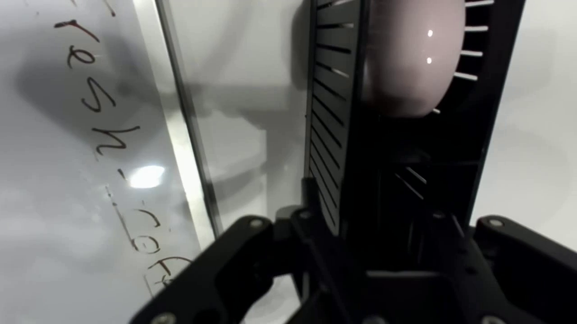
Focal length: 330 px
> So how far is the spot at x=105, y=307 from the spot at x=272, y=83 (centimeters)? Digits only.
21.7
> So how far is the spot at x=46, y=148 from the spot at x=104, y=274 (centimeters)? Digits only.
10.3
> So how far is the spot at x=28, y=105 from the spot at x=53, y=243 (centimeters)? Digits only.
9.8
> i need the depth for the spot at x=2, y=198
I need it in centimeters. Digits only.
21.5
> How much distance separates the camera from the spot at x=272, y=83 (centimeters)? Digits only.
21.9
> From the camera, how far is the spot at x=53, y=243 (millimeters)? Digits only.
233
